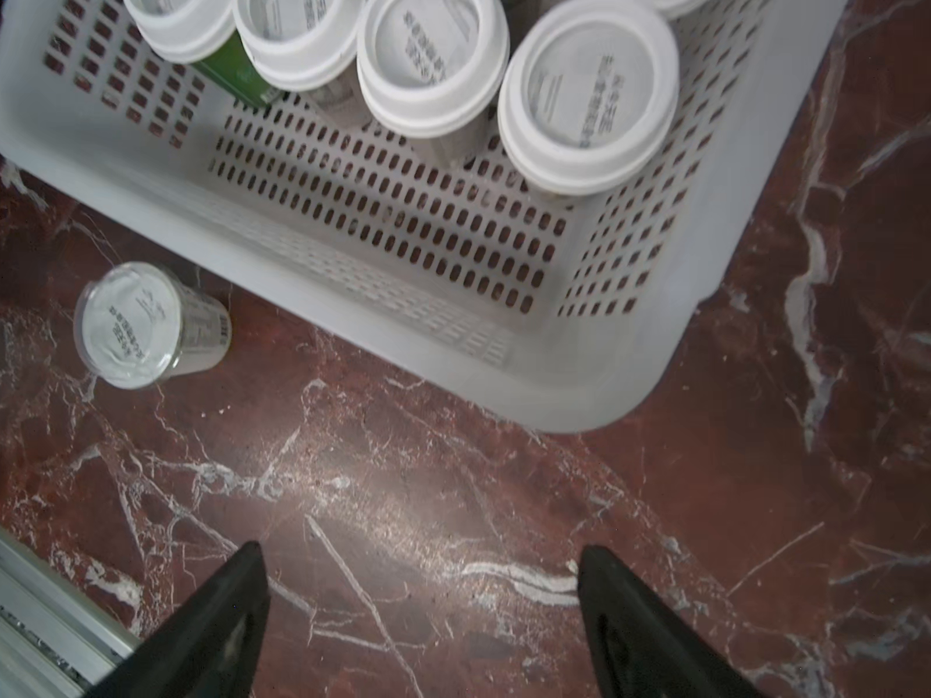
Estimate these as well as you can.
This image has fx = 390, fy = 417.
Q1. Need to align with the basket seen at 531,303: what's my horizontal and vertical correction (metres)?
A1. right: 0.066 m, up: 0.001 m

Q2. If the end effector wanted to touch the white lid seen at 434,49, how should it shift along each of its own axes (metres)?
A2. right: 0.006 m, up: 0.120 m, forward: 0.159 m

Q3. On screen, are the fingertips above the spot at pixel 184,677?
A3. yes

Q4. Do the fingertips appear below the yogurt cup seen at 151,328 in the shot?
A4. yes

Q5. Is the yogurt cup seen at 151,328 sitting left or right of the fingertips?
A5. left

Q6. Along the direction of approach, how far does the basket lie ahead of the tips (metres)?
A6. roughly 0.161 m

